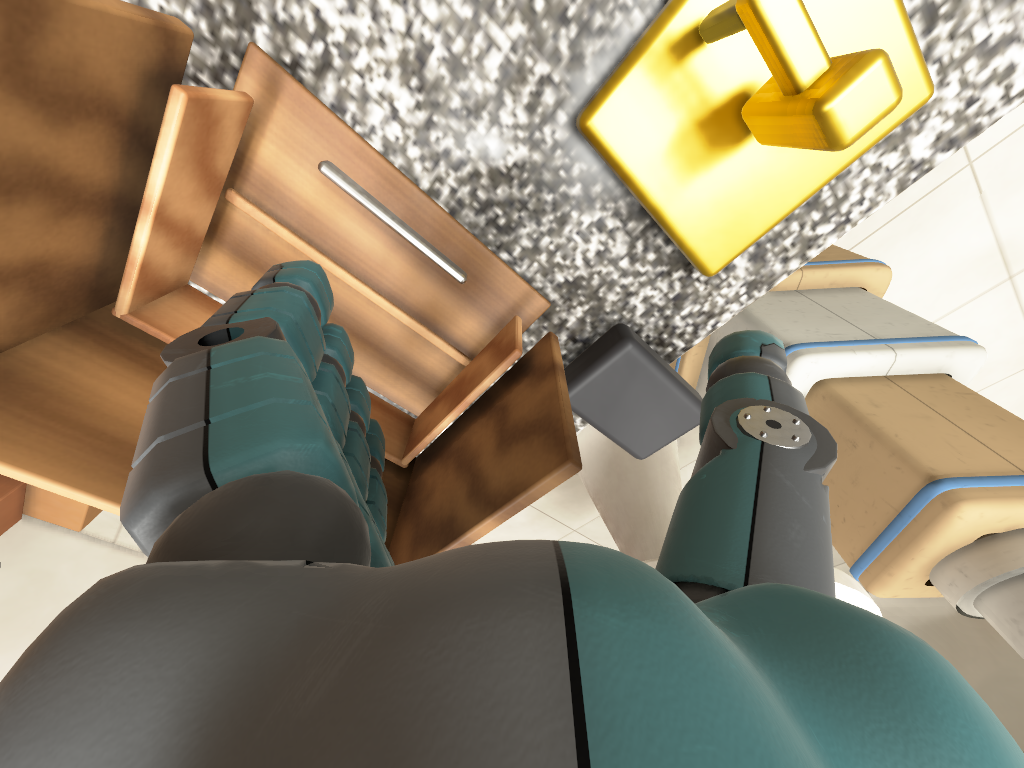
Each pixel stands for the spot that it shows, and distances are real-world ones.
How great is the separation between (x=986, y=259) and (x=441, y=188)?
169.6 cm

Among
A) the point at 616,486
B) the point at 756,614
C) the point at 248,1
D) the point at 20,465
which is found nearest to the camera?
the point at 756,614

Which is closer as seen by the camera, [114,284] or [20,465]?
[20,465]

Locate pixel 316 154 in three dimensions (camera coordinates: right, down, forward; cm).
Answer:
(-11.6, -13.6, 21.7)

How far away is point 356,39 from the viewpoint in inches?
7.46

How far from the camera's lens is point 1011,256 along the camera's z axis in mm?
1074

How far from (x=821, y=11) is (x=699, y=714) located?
0.888 feet

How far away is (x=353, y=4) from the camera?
18.2 cm

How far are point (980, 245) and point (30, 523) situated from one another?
4.067 m

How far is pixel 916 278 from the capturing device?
1.115m

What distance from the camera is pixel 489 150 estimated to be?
217mm

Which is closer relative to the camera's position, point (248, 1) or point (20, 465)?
point (20, 465)

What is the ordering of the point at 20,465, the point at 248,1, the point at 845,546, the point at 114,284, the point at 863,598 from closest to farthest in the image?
the point at 20,465 < the point at 248,1 < the point at 114,284 < the point at 845,546 < the point at 863,598

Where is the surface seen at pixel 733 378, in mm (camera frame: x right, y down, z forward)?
(80, -2, 132)

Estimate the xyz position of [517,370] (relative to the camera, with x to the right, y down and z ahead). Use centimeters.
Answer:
(0.4, -0.9, 23.4)

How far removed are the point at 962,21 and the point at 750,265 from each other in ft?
0.446

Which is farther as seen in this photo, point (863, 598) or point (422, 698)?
point (863, 598)

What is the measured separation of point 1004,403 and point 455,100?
225.7cm

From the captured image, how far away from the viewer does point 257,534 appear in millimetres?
44

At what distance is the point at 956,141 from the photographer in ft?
0.696

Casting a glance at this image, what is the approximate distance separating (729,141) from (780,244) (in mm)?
90

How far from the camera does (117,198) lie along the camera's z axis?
0.555 feet

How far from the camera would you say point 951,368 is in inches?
19.26
